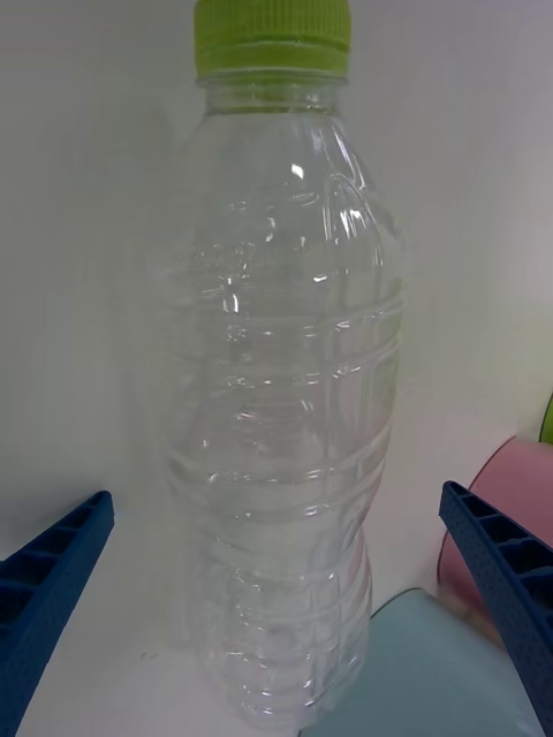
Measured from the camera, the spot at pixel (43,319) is 0.111 m away.
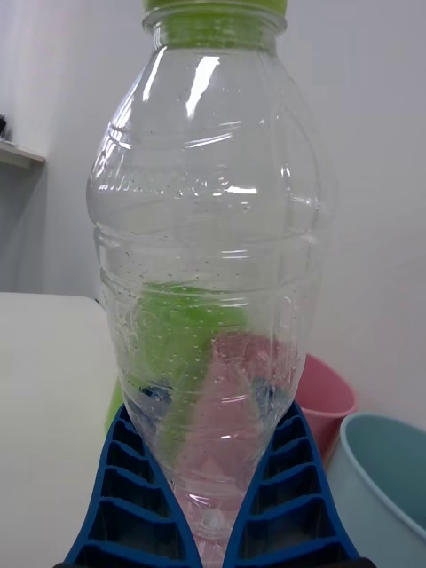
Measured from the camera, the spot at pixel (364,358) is 0.442 m away.
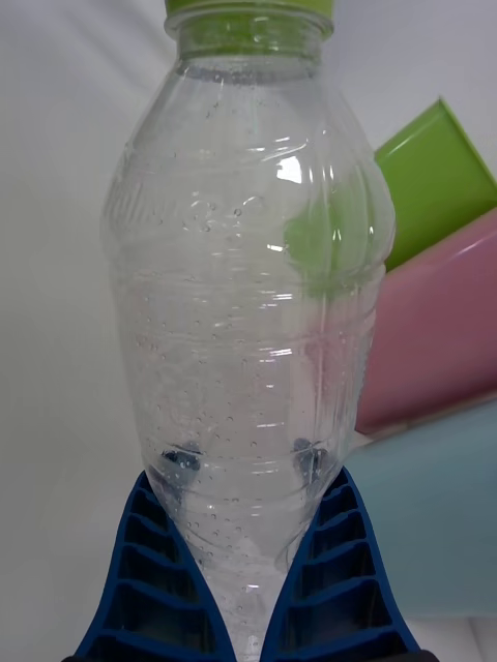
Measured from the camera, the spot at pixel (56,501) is 0.202 m away.
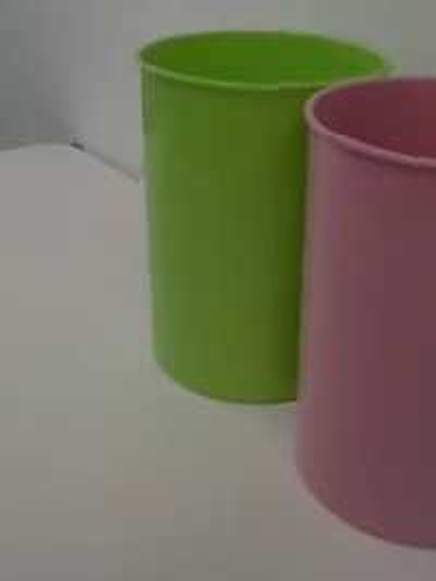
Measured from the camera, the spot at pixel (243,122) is 0.495 m away.
